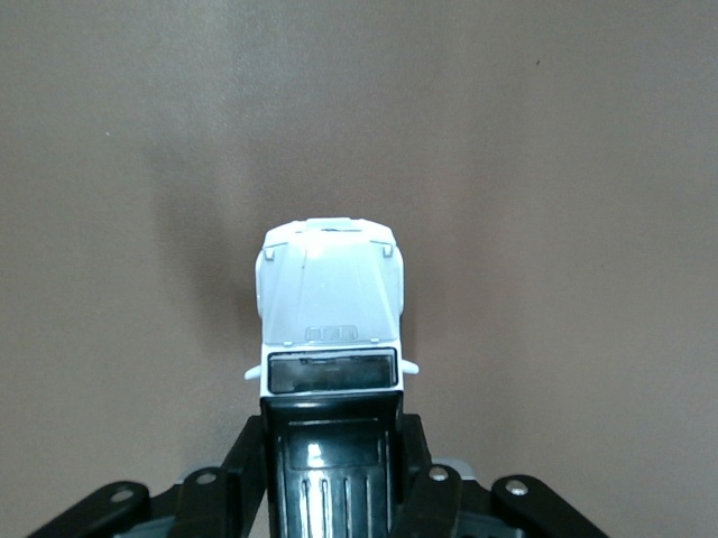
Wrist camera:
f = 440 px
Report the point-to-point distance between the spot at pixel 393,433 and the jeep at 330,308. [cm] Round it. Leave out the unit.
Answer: 4
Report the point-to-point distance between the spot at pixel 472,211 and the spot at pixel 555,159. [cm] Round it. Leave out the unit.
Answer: 4
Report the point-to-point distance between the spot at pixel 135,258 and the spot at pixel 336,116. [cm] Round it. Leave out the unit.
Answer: 9
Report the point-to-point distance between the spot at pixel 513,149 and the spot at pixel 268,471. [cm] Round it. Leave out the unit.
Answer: 15
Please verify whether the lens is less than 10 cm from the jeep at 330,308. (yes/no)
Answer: no
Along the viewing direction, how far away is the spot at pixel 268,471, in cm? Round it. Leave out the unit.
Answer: 14
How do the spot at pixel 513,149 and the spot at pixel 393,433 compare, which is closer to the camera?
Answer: spot at pixel 393,433
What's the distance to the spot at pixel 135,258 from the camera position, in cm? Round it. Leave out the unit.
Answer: 16
